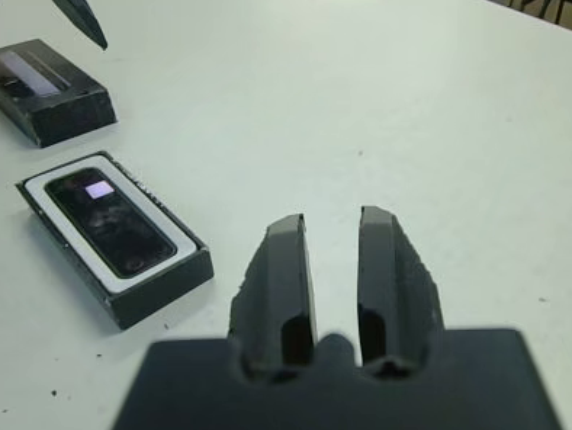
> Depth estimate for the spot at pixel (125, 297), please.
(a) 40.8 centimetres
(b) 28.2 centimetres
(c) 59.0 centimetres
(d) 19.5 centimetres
d
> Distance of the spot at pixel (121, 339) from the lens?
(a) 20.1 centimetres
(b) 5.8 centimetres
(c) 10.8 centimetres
a
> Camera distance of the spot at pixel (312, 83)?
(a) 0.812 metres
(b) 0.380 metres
b
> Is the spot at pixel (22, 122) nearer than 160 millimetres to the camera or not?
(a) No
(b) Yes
a
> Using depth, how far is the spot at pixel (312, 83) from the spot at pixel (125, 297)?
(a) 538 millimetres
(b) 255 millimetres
b
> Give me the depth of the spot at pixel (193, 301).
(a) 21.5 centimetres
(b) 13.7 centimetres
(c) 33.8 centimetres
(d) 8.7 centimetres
a
